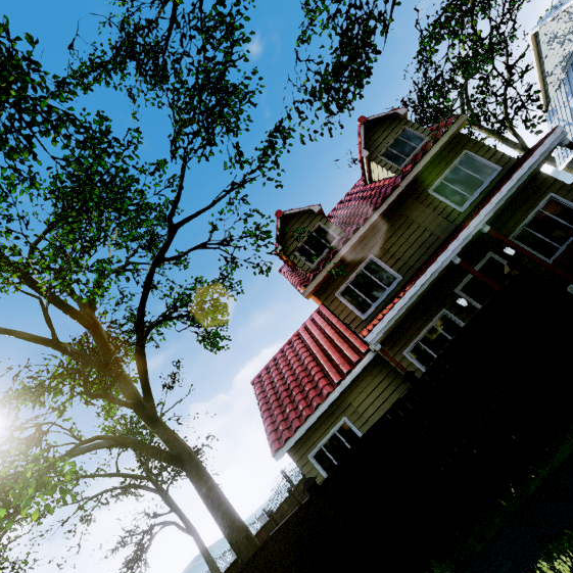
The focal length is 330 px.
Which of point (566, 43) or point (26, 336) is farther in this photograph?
point (566, 43)

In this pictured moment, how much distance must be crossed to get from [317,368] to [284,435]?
2.76m

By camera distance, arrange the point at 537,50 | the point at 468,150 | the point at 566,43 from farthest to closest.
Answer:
the point at 537,50 → the point at 566,43 → the point at 468,150

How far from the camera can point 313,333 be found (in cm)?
1512

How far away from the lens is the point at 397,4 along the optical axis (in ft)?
24.3

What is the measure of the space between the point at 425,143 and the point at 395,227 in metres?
3.37

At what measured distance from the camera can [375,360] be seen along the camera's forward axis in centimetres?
1205

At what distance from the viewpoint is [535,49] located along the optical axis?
67.9 ft

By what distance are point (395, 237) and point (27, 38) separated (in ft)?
36.3

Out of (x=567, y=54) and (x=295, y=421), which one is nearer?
(x=295, y=421)

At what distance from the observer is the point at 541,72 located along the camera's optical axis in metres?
21.7

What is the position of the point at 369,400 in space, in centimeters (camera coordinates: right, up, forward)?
(292, -403, 1182)

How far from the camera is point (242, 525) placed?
374 inches

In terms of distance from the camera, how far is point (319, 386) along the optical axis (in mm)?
12356

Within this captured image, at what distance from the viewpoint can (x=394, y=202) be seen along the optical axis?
39.6 feet

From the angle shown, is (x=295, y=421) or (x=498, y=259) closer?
(x=498, y=259)

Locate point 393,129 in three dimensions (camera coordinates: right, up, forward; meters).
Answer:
(4.23, 6.21, 12.81)

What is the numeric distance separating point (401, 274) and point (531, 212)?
4.40 m

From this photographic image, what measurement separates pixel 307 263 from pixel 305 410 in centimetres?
542

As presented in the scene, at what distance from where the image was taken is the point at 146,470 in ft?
80.3

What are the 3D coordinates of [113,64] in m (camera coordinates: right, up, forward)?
(-5.98, 7.69, 10.84)

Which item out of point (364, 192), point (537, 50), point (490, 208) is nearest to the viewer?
point (490, 208)

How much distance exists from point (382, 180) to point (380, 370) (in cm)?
751
